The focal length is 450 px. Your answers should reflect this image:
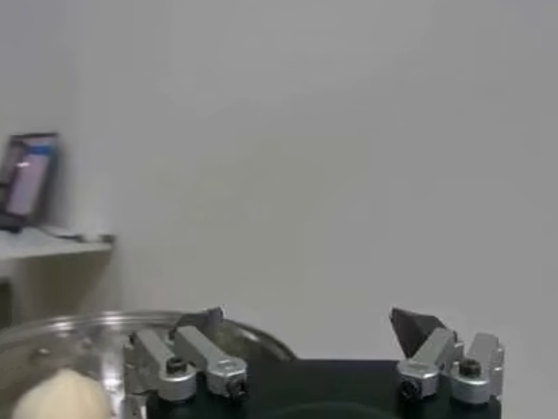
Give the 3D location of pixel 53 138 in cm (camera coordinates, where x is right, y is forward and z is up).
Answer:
(-56.5, 113.2, 17.7)

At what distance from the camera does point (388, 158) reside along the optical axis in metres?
0.534

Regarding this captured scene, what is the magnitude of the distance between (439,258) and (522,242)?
8.9cm

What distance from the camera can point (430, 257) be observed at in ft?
1.638

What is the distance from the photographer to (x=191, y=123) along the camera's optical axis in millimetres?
802

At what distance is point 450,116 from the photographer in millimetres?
477

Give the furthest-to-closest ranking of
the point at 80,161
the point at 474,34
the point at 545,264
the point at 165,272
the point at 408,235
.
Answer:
the point at 80,161 > the point at 165,272 > the point at 408,235 > the point at 474,34 > the point at 545,264

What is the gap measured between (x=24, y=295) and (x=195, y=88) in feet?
3.217

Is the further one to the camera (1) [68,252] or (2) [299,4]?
(1) [68,252]

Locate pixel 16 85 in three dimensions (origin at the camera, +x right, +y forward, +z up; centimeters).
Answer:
(-74.8, 128.9, 35.2)

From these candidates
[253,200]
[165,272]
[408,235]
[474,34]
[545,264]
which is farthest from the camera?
[165,272]

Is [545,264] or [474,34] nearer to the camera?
[545,264]

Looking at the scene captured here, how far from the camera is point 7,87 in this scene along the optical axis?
52.36 inches

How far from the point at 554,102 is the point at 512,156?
0.194 ft

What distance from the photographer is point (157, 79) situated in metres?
0.870

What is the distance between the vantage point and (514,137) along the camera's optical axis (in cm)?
43.1

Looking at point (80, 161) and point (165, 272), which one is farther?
point (80, 161)

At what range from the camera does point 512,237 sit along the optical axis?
433mm

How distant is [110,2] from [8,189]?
0.601 metres

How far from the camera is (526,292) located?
42.6 centimetres

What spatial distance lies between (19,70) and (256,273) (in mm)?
1035

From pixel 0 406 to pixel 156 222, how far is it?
1.713 feet

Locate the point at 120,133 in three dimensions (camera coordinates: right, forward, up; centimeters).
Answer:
(-33.7, 96.2, 16.2)
